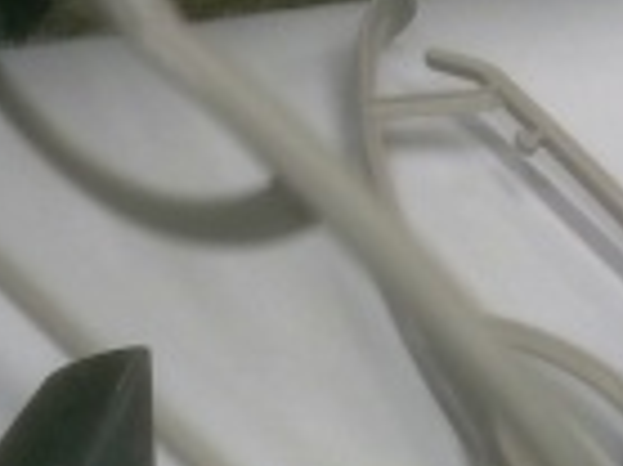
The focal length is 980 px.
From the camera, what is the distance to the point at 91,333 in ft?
0.903

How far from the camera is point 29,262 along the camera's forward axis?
294 millimetres

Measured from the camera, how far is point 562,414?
274mm

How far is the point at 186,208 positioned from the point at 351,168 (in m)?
0.068

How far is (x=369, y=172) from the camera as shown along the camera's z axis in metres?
0.343

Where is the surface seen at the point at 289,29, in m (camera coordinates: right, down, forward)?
(-0.009, -0.083, 0.416)

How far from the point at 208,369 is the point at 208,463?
33 mm

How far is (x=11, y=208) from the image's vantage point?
312mm

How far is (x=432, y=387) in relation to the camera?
0.911 feet

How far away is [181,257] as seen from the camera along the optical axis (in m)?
0.305

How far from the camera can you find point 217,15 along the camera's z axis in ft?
1.349

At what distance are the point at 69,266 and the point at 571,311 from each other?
157mm

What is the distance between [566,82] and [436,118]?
0.068 m

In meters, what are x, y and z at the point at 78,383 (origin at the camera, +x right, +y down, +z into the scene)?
(-0.022, 0.014, 0.092)

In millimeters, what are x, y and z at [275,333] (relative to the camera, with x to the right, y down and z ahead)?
(-11, 30, 285)

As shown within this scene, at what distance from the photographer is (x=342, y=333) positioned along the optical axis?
0.947 feet
